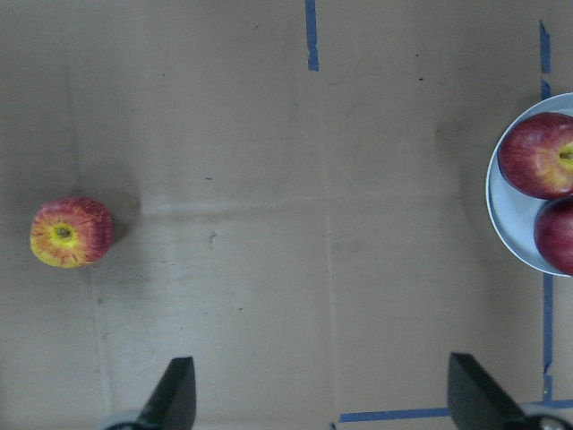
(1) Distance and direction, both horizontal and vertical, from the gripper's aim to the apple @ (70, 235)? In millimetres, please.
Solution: 211 to the left; 18 up
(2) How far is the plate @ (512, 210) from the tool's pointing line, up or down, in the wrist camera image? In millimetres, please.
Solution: 36 up
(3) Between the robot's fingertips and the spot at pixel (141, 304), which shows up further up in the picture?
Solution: the spot at pixel (141, 304)
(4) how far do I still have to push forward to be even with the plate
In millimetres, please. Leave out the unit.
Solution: 273
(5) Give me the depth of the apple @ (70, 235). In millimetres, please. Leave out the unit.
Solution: 376
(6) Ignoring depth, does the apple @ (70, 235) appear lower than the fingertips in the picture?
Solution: no
